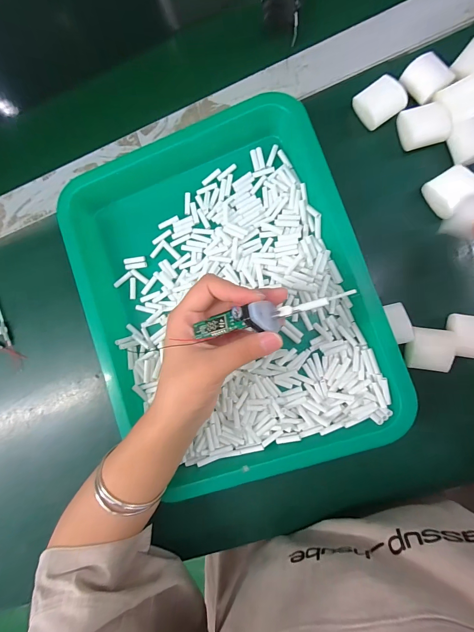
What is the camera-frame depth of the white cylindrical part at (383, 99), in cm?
28.1
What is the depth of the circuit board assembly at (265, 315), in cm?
19.2
